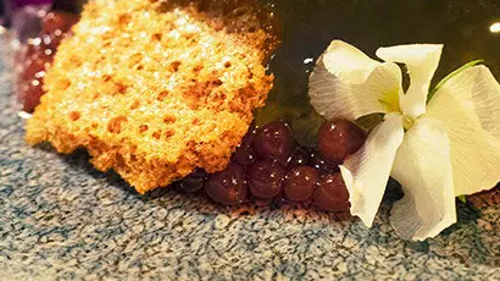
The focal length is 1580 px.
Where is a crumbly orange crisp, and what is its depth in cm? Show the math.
Position in the image: (159, 80)
Endpoints: (32, 143), (273, 21)
Span in the image = √((273 - 32)² + (143 - 21)²) = 270 px
Physical span ≈ 3.5 cm
Depth = focal length · physical span / span in the image = 1580 · 3.5 / 270 = 20.5 cm
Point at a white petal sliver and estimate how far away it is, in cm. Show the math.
Position in the image: (482, 130)
Endpoints: (461, 72), (499, 181)
Span in the image = √((499 - 461)² + (181 - 72)²) = 115 px
Physical span ≈ 1.4 cm
Depth = focal length · physical span / span in the image = 1580 · 1.4 / 115 = 19.2 cm
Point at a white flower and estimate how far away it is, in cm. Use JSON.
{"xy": [421, 132], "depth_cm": 19.3}
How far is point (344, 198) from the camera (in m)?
0.196
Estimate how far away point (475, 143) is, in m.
0.193
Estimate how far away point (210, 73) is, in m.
0.202
